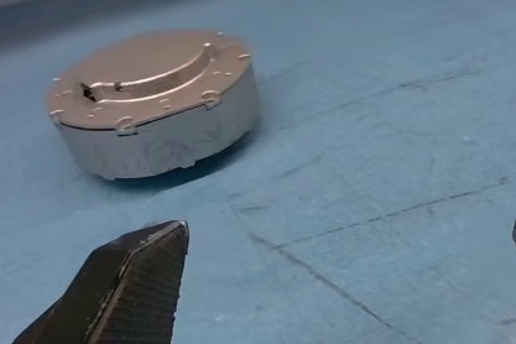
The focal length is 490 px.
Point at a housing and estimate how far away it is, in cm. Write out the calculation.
Pixel: (163, 135)
Opposite edges: (57, 127), (255, 78)
Size in pixels = √((255 − 57)² + (127 − 78)²) = 204 px
Real size ≈ 8.8 cm
Depth = focal length × real size / size in pixels = 490 × 8.8 / 204 = 21.1 cm
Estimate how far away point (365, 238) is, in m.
0.179
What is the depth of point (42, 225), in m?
0.209
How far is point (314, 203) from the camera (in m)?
0.197
